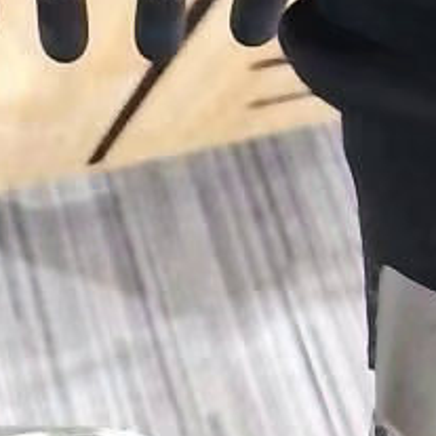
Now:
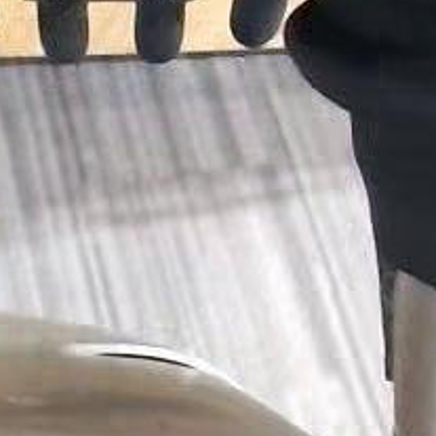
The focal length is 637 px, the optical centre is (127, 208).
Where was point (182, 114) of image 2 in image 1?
hidden
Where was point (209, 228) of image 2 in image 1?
hidden
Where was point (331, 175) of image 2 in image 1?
out of view
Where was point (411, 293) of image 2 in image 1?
on the gripper
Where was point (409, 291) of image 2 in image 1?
on the gripper
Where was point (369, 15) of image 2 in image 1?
on the gripper
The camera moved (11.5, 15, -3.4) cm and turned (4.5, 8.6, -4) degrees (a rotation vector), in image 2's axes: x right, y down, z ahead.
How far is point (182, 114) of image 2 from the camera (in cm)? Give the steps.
In image 1: hidden, so can't triangulate
Estimated depth ~ 83.3 cm
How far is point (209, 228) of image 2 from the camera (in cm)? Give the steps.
In image 1: hidden, so can't triangulate
Estimated depth ~ 79.2 cm
